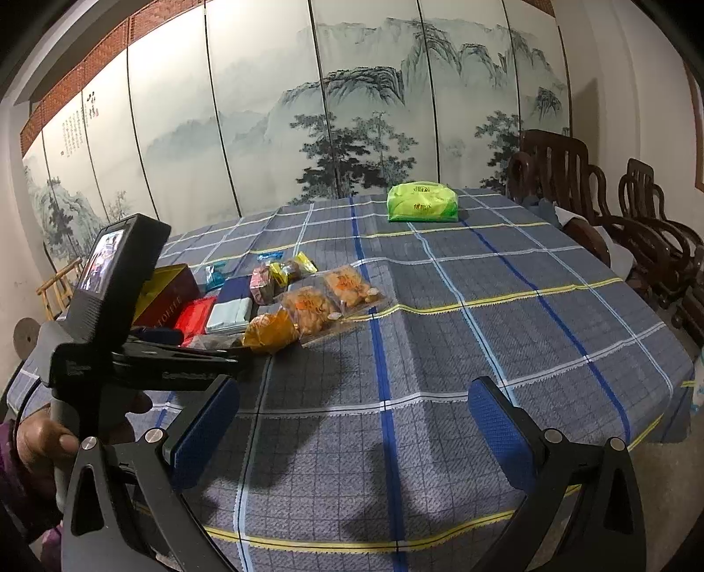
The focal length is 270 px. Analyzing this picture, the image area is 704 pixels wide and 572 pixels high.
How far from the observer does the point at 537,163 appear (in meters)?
1.013

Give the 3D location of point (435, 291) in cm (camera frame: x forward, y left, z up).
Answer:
(32.5, -10.1, 0.8)

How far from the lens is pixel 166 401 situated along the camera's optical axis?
0.222m

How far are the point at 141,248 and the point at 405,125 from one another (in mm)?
1199

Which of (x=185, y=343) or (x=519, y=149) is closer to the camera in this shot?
(x=185, y=343)

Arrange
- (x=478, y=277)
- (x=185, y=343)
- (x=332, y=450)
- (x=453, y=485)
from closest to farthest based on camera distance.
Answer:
(x=453, y=485) → (x=332, y=450) → (x=185, y=343) → (x=478, y=277)

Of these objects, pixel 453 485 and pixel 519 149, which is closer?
pixel 453 485

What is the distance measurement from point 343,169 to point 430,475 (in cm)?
116.8

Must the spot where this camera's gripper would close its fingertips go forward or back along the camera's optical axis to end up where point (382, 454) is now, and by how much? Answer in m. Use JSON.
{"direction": "forward", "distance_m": 0.044}

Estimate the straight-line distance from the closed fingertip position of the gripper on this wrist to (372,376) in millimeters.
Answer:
113

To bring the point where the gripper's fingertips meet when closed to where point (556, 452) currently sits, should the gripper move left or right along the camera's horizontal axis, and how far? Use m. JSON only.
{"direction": "right", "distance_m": 0.058}

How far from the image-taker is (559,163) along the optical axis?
0.997 m

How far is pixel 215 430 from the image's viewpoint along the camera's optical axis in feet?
0.260

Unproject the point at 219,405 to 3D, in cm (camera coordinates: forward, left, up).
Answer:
(8.5, 5.0, -4.0)

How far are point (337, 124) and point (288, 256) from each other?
2.746ft

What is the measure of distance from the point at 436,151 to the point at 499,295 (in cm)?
106.5

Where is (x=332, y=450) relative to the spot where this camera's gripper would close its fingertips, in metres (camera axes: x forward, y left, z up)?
(0.051, 0.017, -0.079)

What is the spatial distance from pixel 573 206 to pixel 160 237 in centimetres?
169.6

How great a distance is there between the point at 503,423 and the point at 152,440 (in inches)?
4.51

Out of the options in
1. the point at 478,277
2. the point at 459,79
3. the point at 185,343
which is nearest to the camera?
the point at 185,343

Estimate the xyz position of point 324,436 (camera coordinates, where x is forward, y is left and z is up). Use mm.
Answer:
(192, 23, -108)

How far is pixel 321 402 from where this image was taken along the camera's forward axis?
8.59 inches

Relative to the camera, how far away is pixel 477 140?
1.063 metres

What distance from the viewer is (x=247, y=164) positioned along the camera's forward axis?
41.33 inches

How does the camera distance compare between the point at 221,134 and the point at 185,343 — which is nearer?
the point at 185,343

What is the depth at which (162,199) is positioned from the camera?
1.086m

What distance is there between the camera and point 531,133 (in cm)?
95.8
